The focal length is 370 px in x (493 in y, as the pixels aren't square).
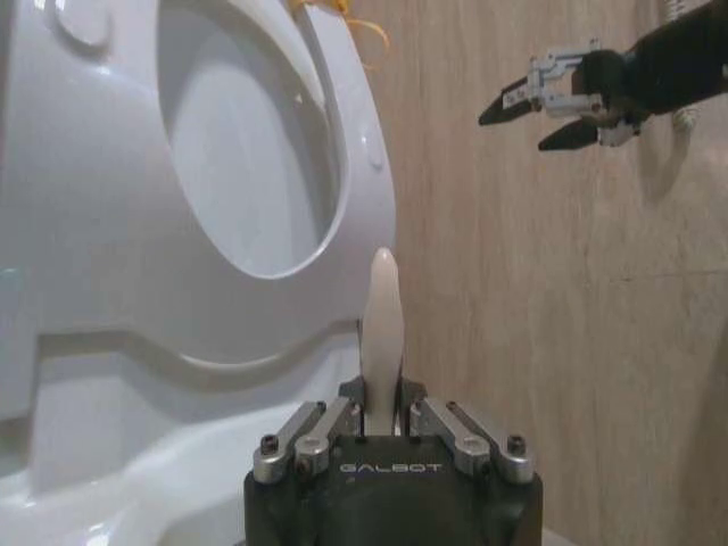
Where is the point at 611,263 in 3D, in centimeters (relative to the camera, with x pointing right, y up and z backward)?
(37.7, 1.4, -56.7)

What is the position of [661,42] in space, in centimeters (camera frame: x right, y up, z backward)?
(21.3, 12.7, -26.6)

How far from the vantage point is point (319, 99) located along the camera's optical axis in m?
0.477

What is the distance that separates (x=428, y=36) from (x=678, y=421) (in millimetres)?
701

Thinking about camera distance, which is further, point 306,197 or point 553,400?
point 553,400

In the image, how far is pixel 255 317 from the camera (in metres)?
0.353

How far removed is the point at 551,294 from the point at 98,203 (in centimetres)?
62.2

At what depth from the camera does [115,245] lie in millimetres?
263

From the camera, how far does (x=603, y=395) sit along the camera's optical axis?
56.5 cm

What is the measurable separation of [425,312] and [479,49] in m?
0.413

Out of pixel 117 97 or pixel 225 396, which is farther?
pixel 225 396

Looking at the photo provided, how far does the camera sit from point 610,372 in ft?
1.838

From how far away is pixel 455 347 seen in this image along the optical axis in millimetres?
729

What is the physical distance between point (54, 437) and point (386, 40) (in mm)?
853

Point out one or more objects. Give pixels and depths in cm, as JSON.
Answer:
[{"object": "raised seat", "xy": [138, 296], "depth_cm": 28.1}]

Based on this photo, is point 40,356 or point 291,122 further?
point 291,122

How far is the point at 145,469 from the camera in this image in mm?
289

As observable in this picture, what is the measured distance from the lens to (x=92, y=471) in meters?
0.274
